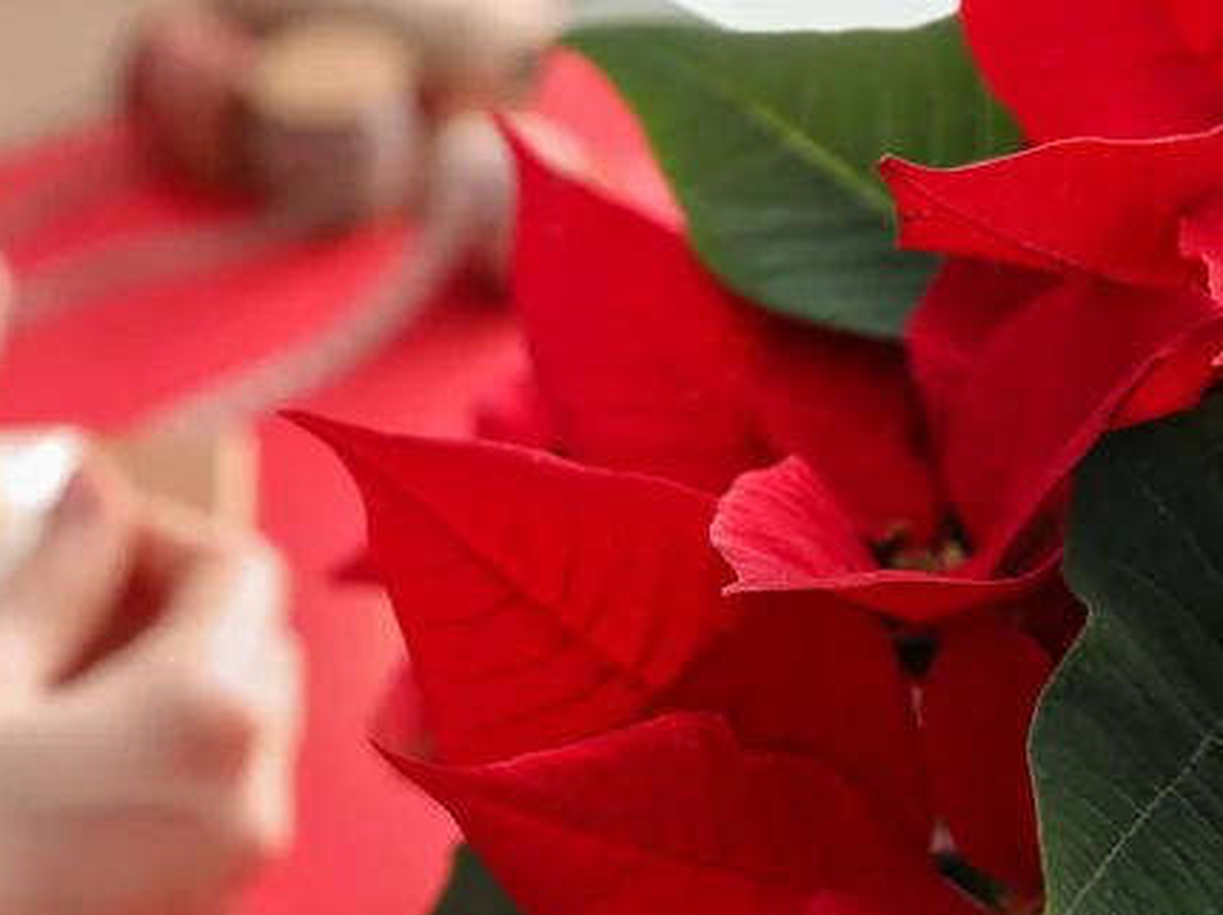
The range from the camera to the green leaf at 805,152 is 50cm.
